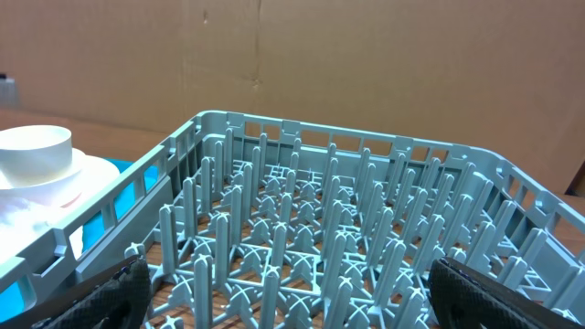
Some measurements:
From the tips of the fingers, how far is it to the white bowl located at (35, 145)? (in m) 0.389
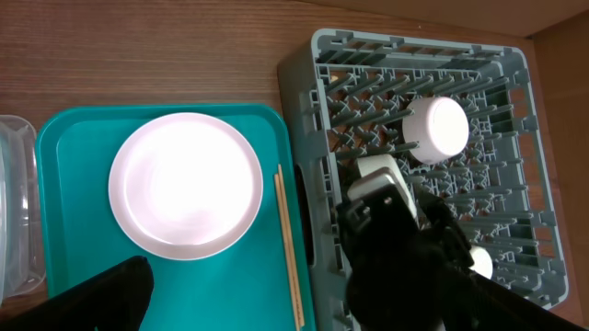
From the tips of the fingers, how far is it to the teal tray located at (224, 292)? (in m) 0.346
